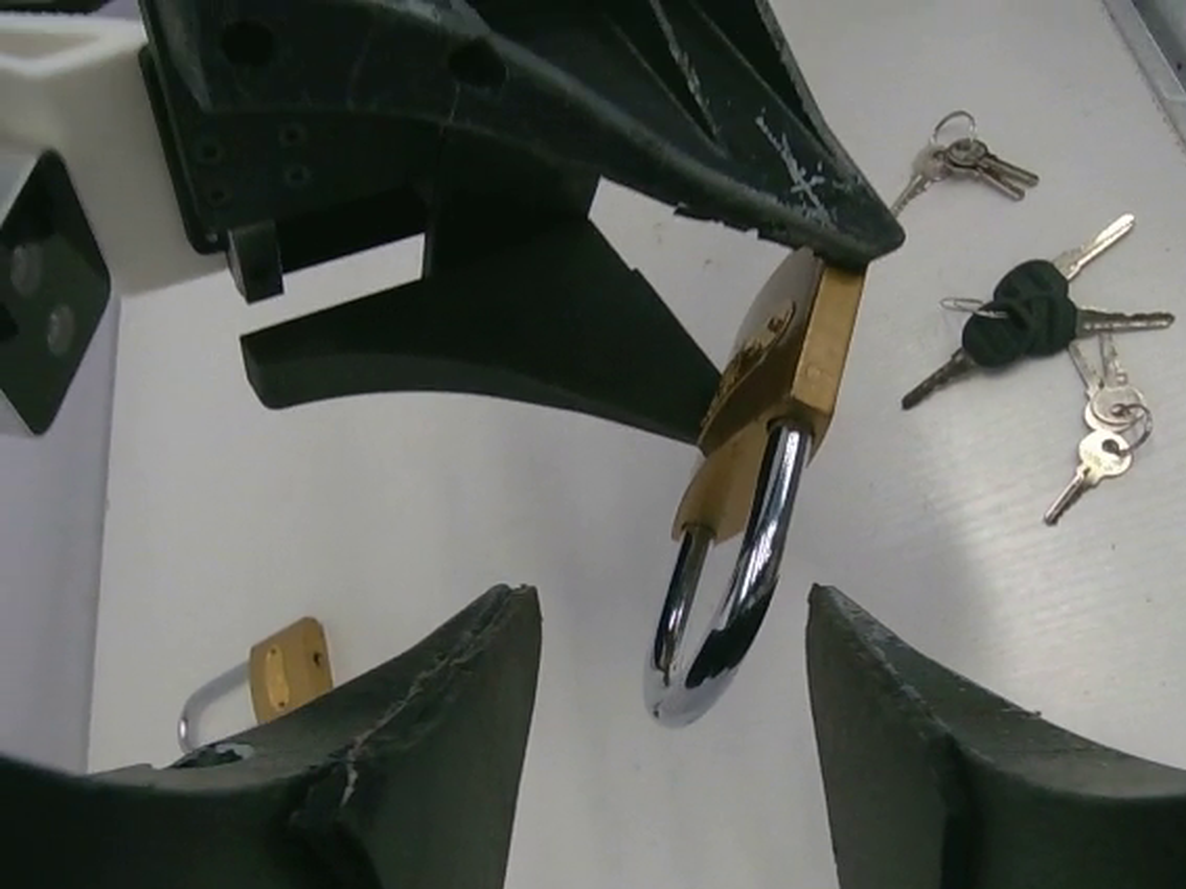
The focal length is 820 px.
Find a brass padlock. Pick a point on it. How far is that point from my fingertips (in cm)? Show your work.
Where the fingertips would meet: pixel (670, 610), depth ≈ 14.9 cm
Brass padlock: pixel (768, 417), depth ≈ 14.7 cm
Ahead = object depth - fingertip depth = 14.7 - 14.9 = -0.2 cm
Right of the fingertips ≈ 1.7 cm
Down from the fingertips ≈ -3.5 cm
Total distance = √(ahead² + right² + down²) = √((-0.2)² + 1.7² + (-3.5)²) = 3.9 cm
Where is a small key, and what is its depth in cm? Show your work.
Location: (969, 157)
Edge pixels: (944, 149), (1036, 184)
Apparent size = √((1036 - 944)² + (184 - 149)²) = 98 px
True size ≈ 4.6 cm
Distance from the camera = focal length · true size / apparent size = 820 · 4.6 / 98 = 38.5 cm
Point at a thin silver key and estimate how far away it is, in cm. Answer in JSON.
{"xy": [1076, 260], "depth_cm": 35.0}
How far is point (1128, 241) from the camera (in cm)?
34.5
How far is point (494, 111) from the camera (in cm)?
13.5
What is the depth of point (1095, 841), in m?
0.047
